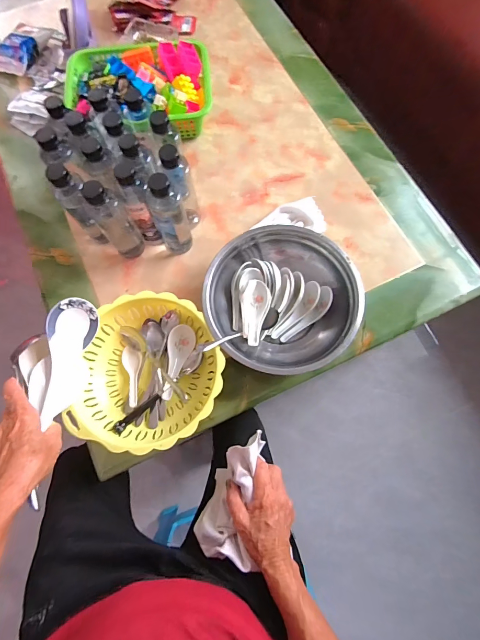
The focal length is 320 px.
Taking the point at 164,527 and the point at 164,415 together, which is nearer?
the point at 164,415

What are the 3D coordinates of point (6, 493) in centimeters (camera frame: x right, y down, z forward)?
(-22.5, 16.7, 30.9)

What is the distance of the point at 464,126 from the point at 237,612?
145.3 centimetres

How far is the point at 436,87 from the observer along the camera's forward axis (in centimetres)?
111.2

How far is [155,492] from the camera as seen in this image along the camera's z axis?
36.64 inches

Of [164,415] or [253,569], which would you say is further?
[164,415]

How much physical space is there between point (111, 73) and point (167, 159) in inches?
14.07

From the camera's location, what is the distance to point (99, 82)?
66.7cm

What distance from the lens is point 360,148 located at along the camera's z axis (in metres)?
0.698

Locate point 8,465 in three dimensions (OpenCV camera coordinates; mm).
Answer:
(-232, 146, 323)

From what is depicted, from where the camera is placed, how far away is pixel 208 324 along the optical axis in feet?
1.705

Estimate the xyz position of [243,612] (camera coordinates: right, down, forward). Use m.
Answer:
(0.004, 0.336, 0.370)

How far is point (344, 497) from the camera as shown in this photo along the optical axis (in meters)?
1.054

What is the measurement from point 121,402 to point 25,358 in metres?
0.173

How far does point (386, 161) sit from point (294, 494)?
39.53 inches

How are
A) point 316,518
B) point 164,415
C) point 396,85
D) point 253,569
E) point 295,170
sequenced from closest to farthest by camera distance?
1. point 253,569
2. point 164,415
3. point 295,170
4. point 316,518
5. point 396,85

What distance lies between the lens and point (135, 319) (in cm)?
56.9

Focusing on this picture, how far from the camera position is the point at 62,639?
0.347 m

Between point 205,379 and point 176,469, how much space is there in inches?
22.39

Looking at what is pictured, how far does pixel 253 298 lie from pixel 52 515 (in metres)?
0.489

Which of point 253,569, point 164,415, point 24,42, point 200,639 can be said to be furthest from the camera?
point 24,42

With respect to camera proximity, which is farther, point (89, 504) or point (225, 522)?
point (89, 504)

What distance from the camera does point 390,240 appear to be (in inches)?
24.10
